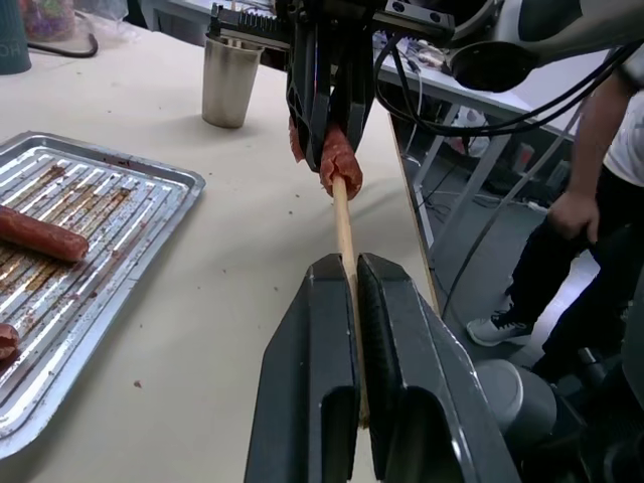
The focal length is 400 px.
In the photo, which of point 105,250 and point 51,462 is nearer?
point 51,462

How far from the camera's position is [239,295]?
0.236 meters

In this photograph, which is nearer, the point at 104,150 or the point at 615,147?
the point at 104,150

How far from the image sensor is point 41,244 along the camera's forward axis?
214 mm

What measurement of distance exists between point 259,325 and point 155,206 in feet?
0.401

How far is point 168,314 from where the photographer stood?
0.211m

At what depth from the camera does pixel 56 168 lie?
28.3 cm

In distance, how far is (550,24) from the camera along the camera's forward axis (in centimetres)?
26.1

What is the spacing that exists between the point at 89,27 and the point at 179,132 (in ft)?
0.898

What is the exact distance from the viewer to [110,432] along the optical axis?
0.156m

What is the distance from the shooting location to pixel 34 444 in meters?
0.145

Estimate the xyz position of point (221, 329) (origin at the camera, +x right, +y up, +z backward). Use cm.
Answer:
(-5.1, -4.5, -21.3)

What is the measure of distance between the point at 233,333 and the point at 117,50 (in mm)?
517

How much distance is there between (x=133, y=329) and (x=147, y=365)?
2.3cm

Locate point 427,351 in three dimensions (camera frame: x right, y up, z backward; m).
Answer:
(0.018, -0.017, -0.064)

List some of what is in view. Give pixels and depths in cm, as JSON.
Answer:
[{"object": "pale-wood skewer", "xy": [343, 226], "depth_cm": 11.8}, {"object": "shiny ridged steel tray", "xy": [151, 196], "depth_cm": 28.6}]

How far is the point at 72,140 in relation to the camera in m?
0.308
